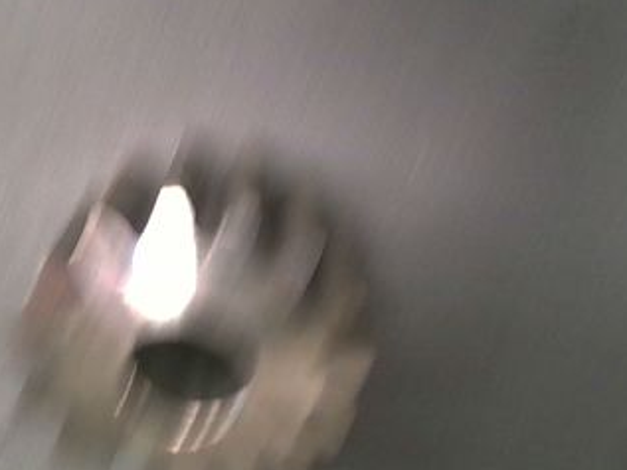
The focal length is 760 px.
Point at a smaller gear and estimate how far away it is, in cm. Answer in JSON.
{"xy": [198, 330], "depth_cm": 9.3}
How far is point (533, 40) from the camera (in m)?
0.103
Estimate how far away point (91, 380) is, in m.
0.094
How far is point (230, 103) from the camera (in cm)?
10.6
